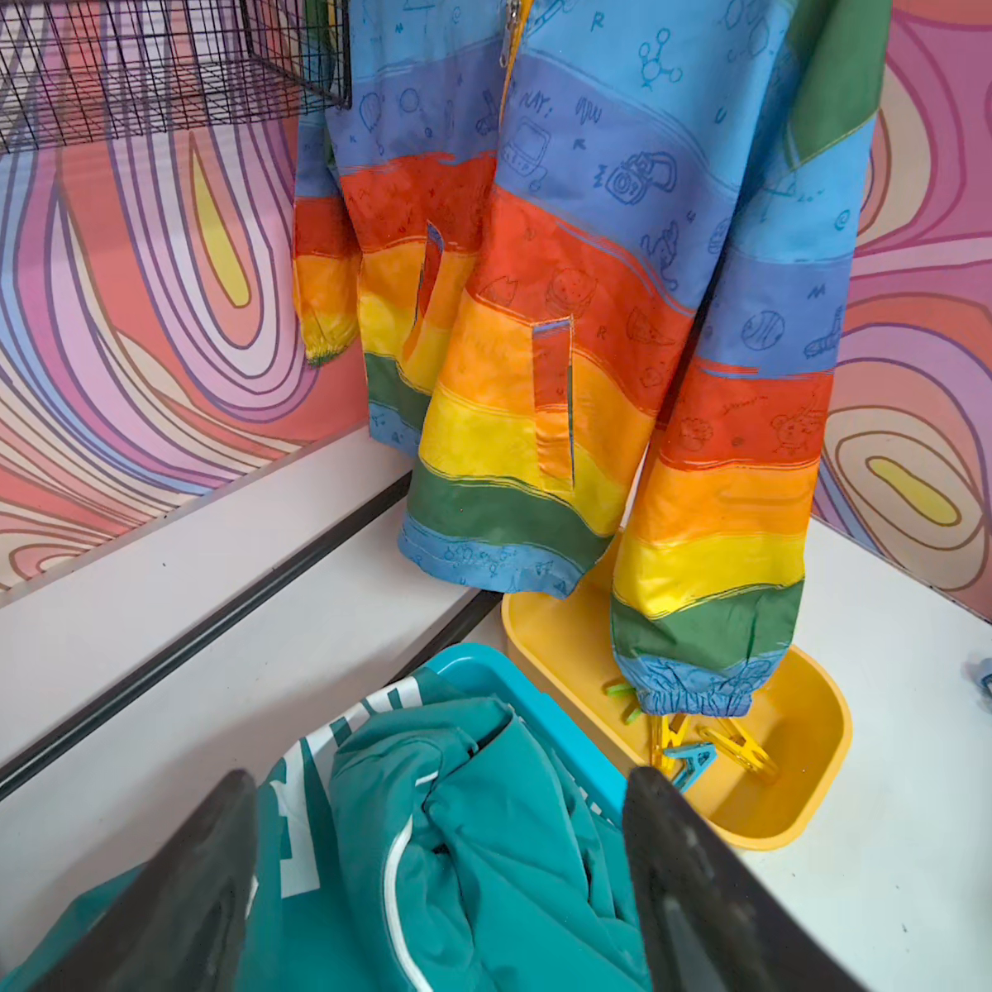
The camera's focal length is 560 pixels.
Q1. How far ahead, along the approach direction, is the yellow tray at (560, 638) from the gripper fingers? A rough figure will do. Use a full sentence.
A1. In the gripper's forward direction, the gap from the tips to the yellow tray measures 33cm.

Q2. What's the left-right separation from the fingertips to the yellow tray? A rough figure will do. Use a full sentence.
A2. The lateral offset of the yellow tray from the gripper fingertips is 11cm to the right.

